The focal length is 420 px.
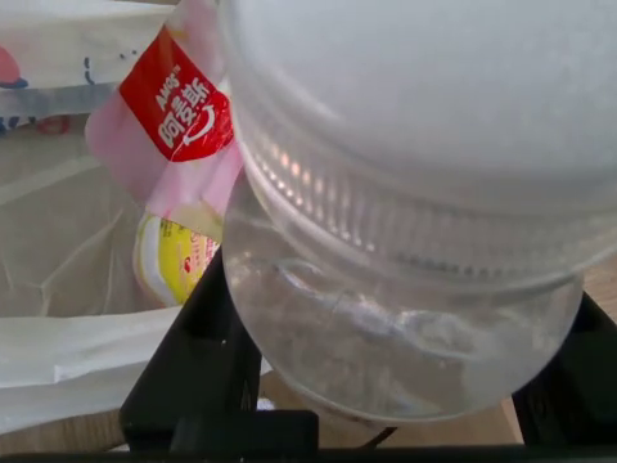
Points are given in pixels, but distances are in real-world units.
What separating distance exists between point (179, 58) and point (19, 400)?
11.4 cm

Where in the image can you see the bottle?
(400, 193)

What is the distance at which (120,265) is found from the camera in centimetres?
23.3

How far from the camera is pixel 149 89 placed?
0.11m

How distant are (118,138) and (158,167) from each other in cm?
1.2

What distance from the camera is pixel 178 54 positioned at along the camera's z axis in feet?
0.36

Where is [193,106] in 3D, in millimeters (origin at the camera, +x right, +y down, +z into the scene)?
(-30, -33, 114)

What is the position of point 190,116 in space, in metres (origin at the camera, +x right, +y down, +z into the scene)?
(-0.031, -0.031, 0.114)

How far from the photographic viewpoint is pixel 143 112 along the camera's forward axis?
107 mm

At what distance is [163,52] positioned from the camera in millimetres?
106

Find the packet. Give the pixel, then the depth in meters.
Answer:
[175,116], 0.112 meters

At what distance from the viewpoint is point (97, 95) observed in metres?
0.24

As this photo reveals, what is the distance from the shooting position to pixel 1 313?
0.20 metres

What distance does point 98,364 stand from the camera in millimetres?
140

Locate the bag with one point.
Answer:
(28, 257)
